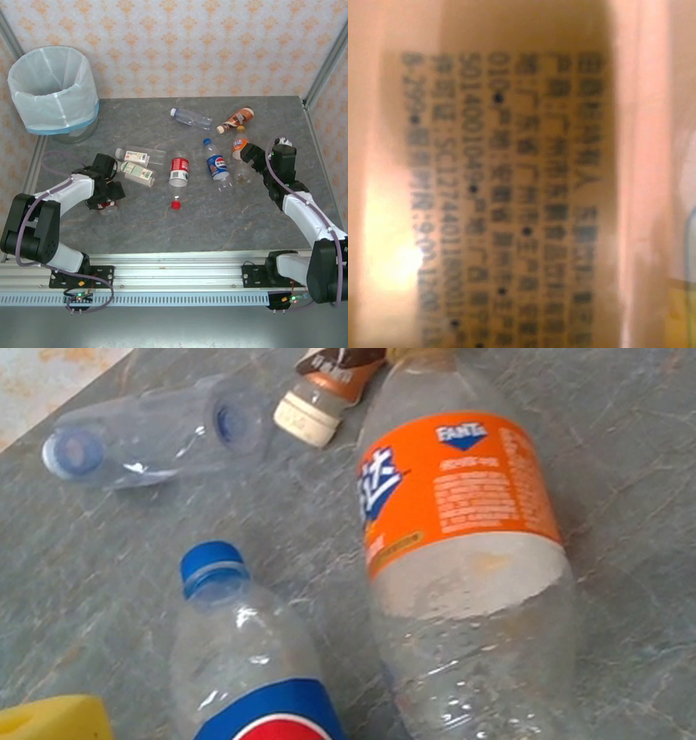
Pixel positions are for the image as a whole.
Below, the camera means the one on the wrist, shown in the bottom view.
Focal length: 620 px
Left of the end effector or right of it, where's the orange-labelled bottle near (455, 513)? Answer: Right, no doubt.
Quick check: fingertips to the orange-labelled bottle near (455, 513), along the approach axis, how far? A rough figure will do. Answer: Around 10 cm to go.
